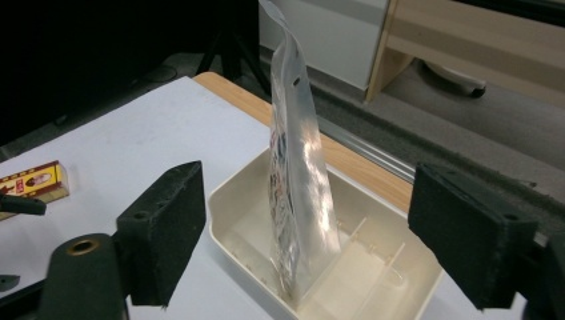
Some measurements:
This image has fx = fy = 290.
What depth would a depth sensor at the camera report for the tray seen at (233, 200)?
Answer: ~361 mm
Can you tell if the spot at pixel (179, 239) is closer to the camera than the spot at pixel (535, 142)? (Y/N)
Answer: Y
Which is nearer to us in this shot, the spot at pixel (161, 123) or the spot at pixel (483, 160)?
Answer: the spot at pixel (161, 123)
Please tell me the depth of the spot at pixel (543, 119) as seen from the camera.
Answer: ~1459 mm
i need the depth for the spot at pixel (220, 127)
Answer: ~532 mm
